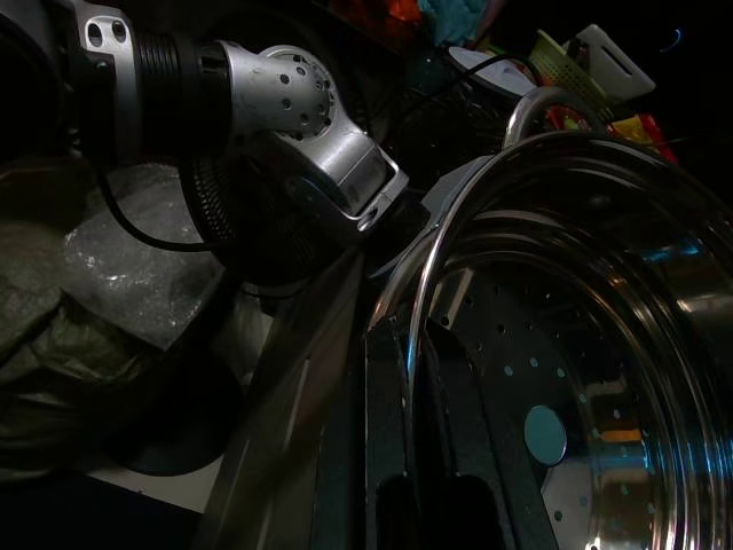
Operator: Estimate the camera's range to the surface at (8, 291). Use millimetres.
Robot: 669mm
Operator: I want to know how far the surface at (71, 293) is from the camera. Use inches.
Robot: 25.4in
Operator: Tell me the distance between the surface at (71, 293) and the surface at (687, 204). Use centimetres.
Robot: 71.7cm
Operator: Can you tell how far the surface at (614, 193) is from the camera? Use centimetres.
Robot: 16.6cm
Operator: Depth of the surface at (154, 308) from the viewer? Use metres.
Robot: 0.678m
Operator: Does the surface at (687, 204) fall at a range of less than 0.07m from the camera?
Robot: no
